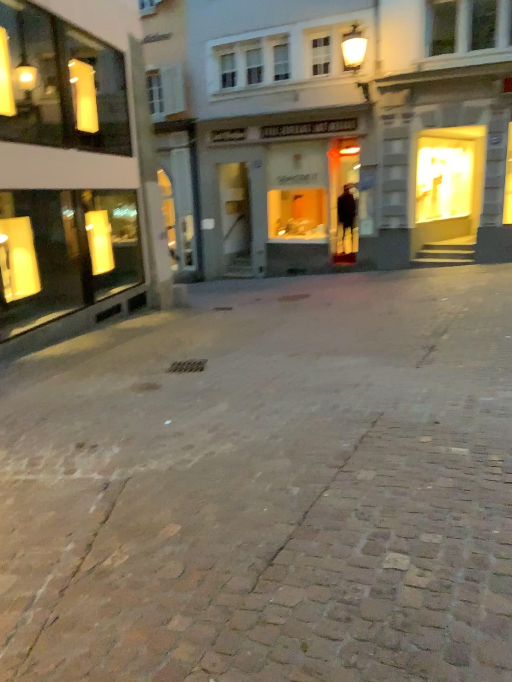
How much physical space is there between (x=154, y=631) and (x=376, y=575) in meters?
0.83

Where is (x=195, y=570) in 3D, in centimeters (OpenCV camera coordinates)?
(-25, 97, 232)

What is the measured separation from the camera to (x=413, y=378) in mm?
4594

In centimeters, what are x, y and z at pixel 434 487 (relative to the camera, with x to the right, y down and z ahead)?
(87, 75, 275)

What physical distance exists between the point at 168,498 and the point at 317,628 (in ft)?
4.21

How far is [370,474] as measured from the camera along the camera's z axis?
298 cm

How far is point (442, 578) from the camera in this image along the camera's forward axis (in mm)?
2055

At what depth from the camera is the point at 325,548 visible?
235 centimetres

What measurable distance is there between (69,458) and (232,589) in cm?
184

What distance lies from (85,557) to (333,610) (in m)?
1.15

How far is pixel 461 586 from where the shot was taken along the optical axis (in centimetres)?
200

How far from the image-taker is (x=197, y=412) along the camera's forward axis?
436 cm

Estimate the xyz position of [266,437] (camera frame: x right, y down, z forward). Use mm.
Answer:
(77, 678, 3719)

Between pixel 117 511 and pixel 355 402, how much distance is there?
1979 mm

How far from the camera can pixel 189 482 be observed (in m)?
3.15

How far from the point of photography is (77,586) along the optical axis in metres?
2.29

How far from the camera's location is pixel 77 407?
15.3 feet
